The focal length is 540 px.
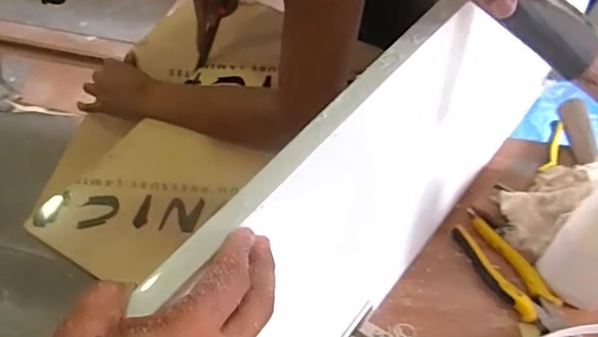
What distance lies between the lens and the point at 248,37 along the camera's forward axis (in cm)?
95.5

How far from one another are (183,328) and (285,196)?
324mm

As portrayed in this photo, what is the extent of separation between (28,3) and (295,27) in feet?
6.301

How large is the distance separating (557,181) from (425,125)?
30.7cm

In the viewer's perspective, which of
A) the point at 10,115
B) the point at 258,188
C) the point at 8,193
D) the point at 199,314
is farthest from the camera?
the point at 10,115

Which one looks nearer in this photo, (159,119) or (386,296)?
(386,296)

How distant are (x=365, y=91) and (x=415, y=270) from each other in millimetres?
377

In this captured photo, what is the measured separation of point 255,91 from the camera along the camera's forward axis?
79.3cm

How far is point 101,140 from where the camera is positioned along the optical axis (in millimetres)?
977

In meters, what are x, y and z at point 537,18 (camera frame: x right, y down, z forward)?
(0.181, -0.114, 0.449)

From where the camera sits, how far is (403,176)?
0.583 m

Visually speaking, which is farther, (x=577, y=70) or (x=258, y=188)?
(x=577, y=70)

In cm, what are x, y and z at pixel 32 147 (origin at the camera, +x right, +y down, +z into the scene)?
(-91.3, -7.4, 178.8)

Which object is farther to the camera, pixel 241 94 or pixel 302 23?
pixel 241 94

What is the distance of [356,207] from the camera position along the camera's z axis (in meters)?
0.578

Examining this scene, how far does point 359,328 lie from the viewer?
1.976ft

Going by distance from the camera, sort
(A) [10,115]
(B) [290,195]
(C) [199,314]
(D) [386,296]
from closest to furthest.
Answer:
(C) [199,314], (B) [290,195], (D) [386,296], (A) [10,115]

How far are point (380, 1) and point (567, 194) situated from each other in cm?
35.8

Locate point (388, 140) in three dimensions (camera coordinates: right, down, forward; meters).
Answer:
(0.088, -0.027, 0.557)

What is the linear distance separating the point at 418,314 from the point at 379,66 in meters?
0.365

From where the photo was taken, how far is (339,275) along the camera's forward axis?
599 mm

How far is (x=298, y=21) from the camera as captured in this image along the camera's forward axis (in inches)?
27.05

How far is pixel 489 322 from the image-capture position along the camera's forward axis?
0.667 metres
